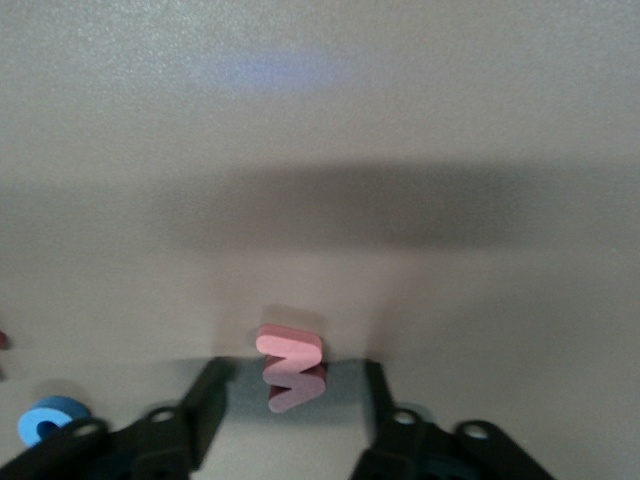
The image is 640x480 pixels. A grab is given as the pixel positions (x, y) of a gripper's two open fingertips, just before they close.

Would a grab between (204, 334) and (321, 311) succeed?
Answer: No

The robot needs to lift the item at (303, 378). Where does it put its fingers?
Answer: [[237, 371], [352, 354]]

